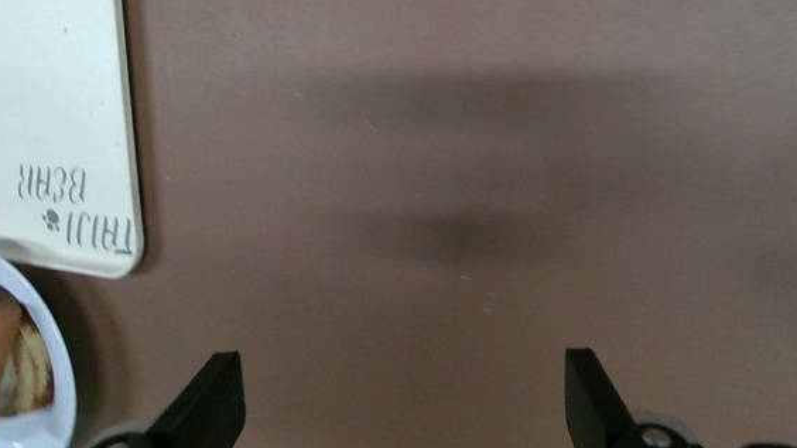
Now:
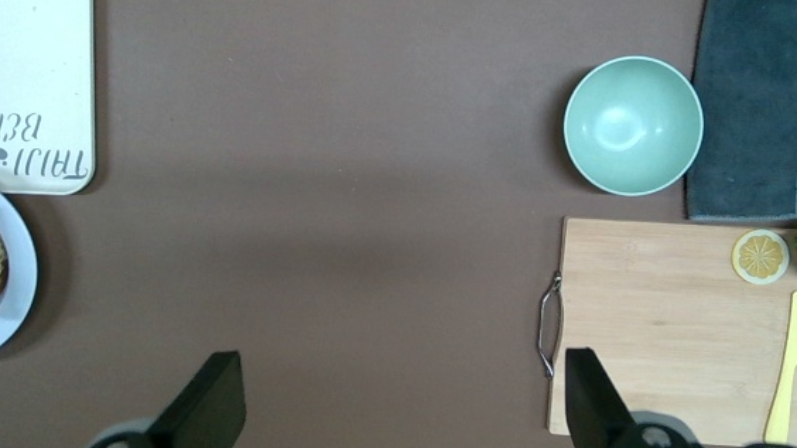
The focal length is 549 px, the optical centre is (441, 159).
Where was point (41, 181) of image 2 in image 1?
[93, 255]
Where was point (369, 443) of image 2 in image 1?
out of view
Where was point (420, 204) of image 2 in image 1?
[602, 346]
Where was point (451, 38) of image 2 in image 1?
[672, 48]
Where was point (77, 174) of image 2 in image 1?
[127, 248]
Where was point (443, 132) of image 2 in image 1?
[649, 225]
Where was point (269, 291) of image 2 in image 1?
[364, 439]
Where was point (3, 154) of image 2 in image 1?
[55, 217]
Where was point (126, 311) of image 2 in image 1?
hidden
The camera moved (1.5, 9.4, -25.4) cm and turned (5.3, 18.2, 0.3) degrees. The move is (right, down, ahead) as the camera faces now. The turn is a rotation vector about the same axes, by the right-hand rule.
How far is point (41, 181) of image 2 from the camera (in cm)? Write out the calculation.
Match in image 1: (93, 255)
Lens distortion: small
With the camera's turn undone = (93, 255) rotated by (-5.3, -18.2, -0.3) degrees = (-242, 354)
Shift in x = -242 - 41 = -283 px
Pixels from centre = -242 - 441 = -683 px
Depth = (focal length * move right - pixels from centre * move ahead) / shift = (549 * 1.5 - (-683) * (-25.4)) / (-283) = (823.5 - 17348.2) / (-283) = -16524.7 / (-283) = 58.4 cm
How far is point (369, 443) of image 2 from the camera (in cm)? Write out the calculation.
Match in image 1: out of view, so can't triangulate
Depth: about 60.0 cm
